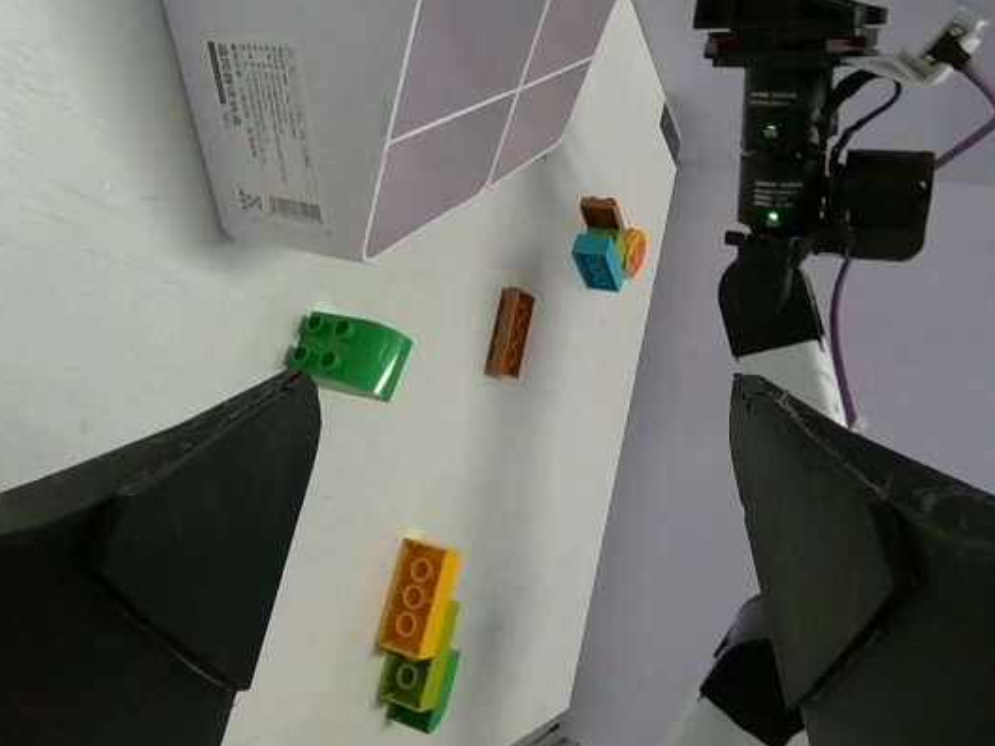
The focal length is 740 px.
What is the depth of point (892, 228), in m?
0.462
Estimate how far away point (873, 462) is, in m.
0.095
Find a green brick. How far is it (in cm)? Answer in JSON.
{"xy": [413, 684], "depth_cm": 44.8}
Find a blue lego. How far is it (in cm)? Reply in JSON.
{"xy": [596, 257], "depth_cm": 65.3}
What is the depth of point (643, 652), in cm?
86.7
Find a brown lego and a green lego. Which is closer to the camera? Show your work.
Brown lego: pixel (509, 341), depth ≈ 53.5 cm
Green lego: pixel (349, 355), depth ≈ 33.7 cm
Comparison: 33.7 < 53.5
Closer to the camera: green lego
